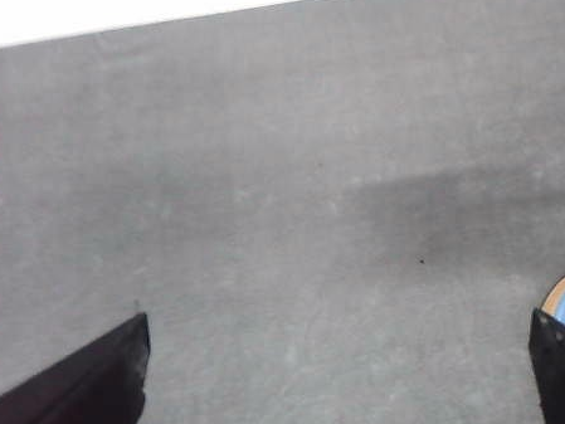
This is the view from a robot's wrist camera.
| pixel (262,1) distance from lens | 57.4 cm |
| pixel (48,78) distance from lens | 57.5 cm |
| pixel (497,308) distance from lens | 44.8 cm |
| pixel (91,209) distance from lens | 52.1 cm |
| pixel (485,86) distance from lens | 51.7 cm |
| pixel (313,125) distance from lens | 52.5 cm |
